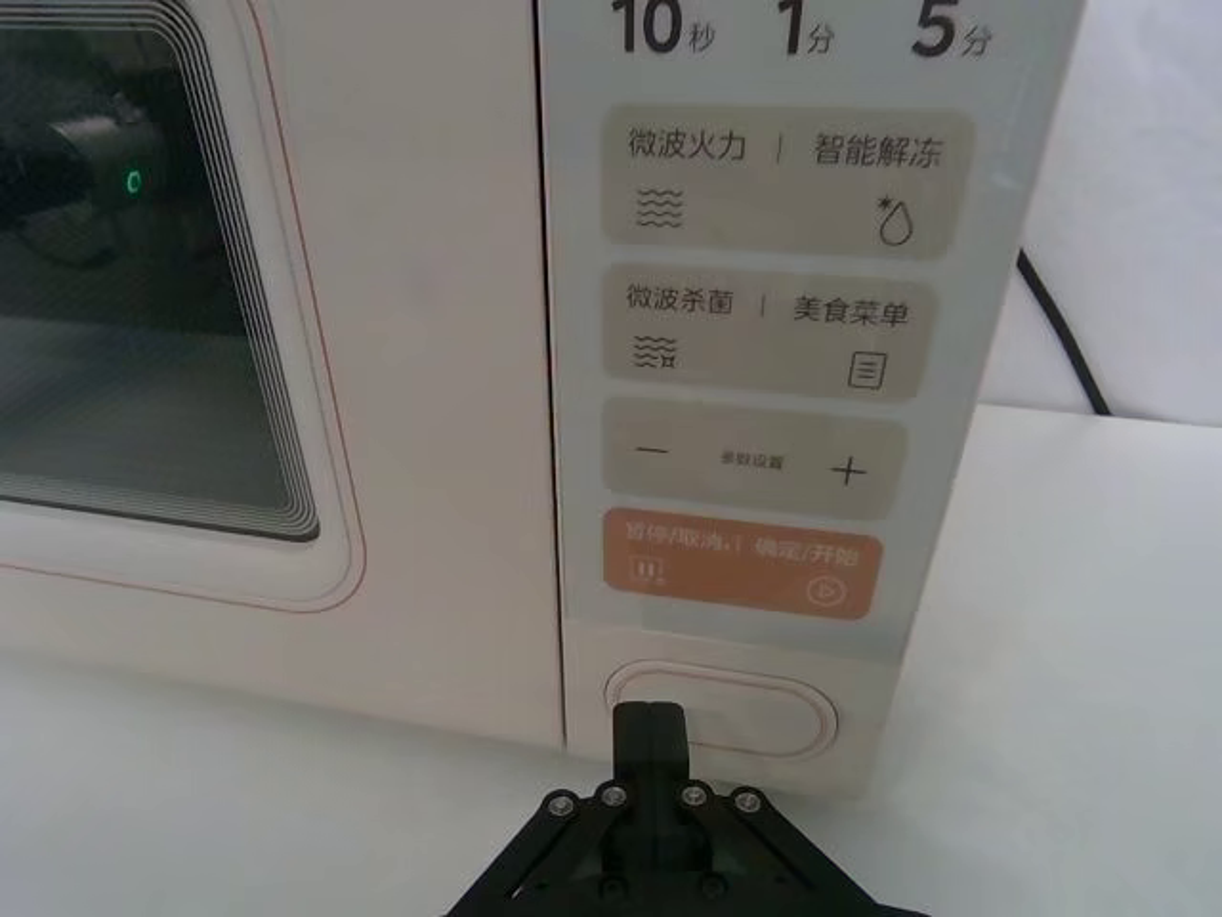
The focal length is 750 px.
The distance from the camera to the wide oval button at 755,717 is 18.7 centimeters.
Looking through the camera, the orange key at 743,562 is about 16.3 centimeters away.
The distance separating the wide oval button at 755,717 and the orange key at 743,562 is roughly 4.9 centimeters.
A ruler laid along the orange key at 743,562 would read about 5.9 centimeters.
